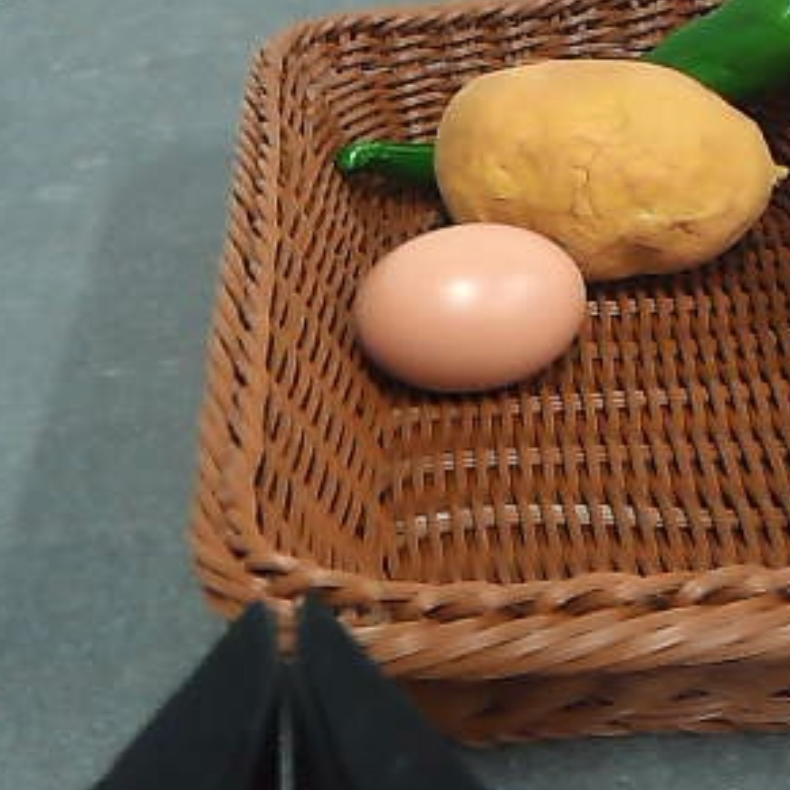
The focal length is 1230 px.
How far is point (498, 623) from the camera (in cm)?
19.6
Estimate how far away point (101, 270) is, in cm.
42.8
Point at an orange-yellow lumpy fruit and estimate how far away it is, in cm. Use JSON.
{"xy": [606, 169], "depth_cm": 32.6}
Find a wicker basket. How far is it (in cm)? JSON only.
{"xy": [617, 598], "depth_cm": 19.4}
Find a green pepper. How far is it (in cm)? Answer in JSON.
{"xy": [753, 31], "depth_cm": 36.9}
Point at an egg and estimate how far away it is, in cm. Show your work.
Location: (471, 302)
Edge pixels: (354, 308), (587, 308)
Span in the image = 587 − 354 = 233 px
True span ≈ 6.0 cm
Depth = focal length × true span ÷ span in the image = 1230 × 6.0 ÷ 233 = 31.7 cm
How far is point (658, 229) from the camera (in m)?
0.331
